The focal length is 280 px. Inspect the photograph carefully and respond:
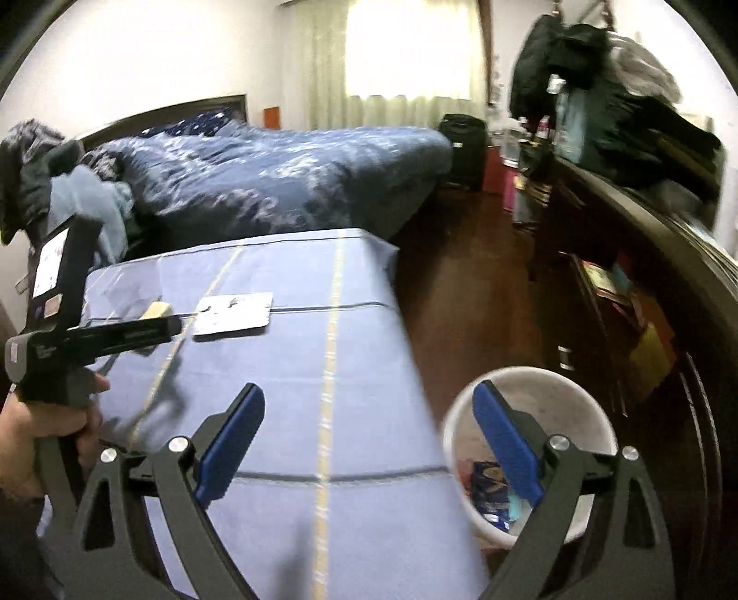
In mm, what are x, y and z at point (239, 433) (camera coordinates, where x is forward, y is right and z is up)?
(81, -44, -42)

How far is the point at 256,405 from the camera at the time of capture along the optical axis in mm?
97

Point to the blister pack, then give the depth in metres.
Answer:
[233, 316], 0.254 metres

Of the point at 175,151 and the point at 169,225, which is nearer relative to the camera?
the point at 169,225

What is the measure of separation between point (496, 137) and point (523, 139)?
0.64 metres

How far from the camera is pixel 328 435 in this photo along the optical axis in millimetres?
172

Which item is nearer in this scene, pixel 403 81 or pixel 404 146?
pixel 404 146

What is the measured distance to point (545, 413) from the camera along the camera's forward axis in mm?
319

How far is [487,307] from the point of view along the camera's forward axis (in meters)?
1.10

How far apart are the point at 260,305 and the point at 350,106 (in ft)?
10.49

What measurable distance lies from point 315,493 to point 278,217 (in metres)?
0.45

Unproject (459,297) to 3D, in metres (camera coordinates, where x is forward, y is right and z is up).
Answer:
(1.155, 0.377, 0.038)

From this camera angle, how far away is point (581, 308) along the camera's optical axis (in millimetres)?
579

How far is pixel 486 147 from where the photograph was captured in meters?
2.18

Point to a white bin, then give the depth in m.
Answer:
[565,404], 0.290 m

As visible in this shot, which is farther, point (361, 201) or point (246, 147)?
point (246, 147)

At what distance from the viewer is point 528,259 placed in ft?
4.68

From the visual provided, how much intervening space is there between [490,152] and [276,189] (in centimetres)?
240.8

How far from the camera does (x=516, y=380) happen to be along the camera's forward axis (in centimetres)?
31.1
